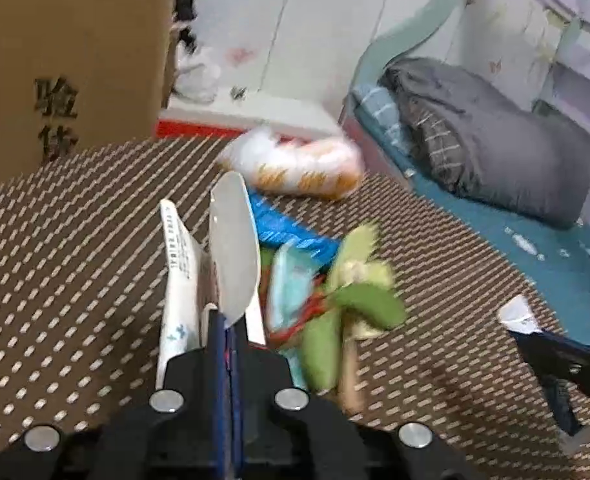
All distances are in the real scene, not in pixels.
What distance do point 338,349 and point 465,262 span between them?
0.21 meters

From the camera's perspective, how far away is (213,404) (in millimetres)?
82

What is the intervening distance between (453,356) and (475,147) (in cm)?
105.3

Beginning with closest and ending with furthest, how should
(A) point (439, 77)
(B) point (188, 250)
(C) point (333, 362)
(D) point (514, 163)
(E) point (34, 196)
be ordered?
1. (B) point (188, 250)
2. (C) point (333, 362)
3. (E) point (34, 196)
4. (D) point (514, 163)
5. (A) point (439, 77)

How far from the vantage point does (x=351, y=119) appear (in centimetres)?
160.1

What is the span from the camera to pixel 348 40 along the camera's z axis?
146.9 centimetres

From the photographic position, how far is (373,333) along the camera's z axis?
263mm

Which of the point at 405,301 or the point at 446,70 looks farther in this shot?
the point at 446,70

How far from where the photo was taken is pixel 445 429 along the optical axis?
0.22m

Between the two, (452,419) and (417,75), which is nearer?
(452,419)

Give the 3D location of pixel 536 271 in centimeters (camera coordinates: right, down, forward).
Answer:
(73.8, 9.9, 104.1)

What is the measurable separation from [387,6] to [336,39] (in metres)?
0.27

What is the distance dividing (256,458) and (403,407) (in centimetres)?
18.5

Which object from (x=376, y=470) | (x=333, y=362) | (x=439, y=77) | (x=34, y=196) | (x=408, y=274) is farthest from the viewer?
(x=439, y=77)

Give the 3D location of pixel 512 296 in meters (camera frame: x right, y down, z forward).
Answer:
(0.226, 0.058, 0.362)

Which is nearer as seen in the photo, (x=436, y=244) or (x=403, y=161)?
(x=436, y=244)

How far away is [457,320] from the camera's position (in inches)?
12.02

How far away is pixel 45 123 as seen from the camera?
72.8 centimetres

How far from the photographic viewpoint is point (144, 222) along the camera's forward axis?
0.28 meters

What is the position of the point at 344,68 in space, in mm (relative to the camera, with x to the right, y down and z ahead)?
(228, -706, 1550)

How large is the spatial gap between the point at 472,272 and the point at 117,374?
328 millimetres

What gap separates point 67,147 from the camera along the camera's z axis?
0.78 meters

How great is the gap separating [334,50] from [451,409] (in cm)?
153.2
